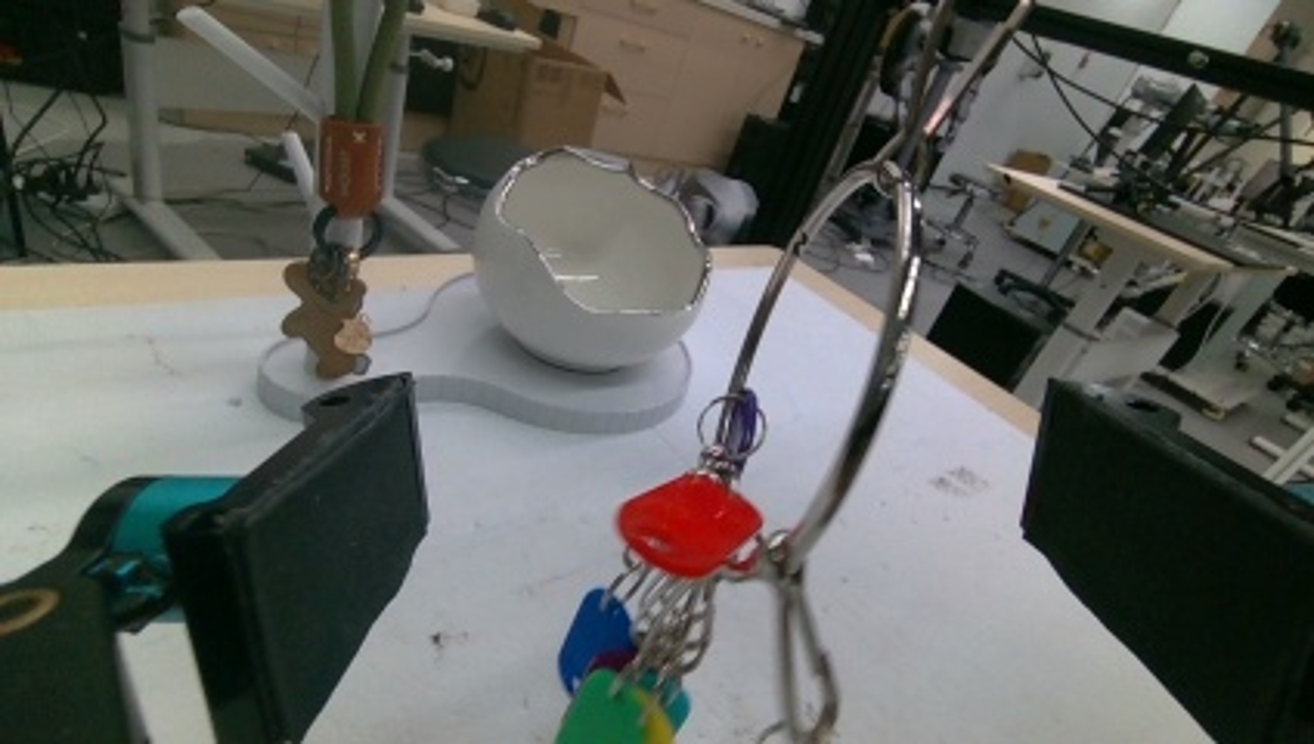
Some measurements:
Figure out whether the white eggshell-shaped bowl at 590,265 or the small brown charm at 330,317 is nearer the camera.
the small brown charm
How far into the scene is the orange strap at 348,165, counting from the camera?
9.9 in
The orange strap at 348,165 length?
1.4 in
